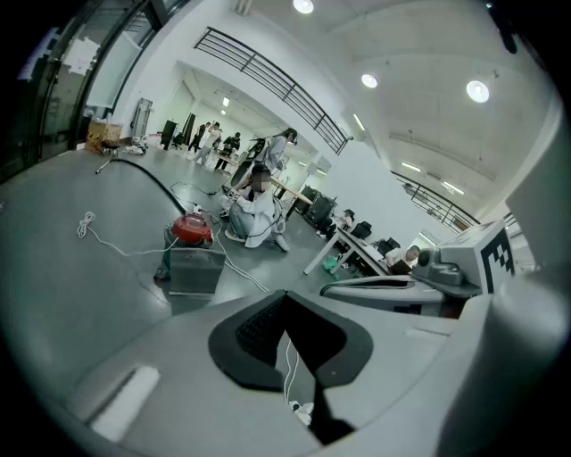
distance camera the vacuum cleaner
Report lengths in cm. 63 cm
